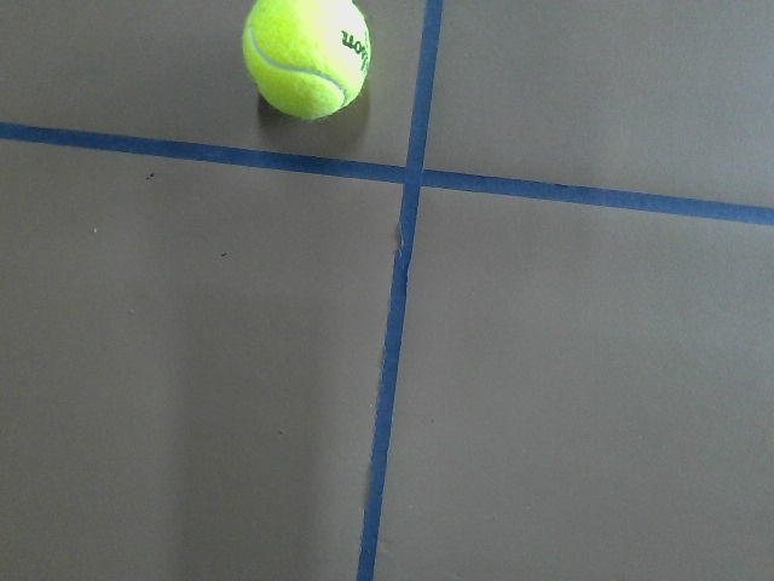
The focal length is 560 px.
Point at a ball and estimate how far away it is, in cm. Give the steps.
Location: (305, 47)
Edge pixels: (244, 59), (369, 59)
Size in pixels = 369 − 244 = 125 px
Physical size ≈ 6.4 cm
Depth = focal length × physical size ÷ size in pixels = 560 × 6.4 ÷ 125 = 28.7 cm
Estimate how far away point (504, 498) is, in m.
0.346
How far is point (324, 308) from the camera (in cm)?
34.2
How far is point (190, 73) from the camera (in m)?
0.337
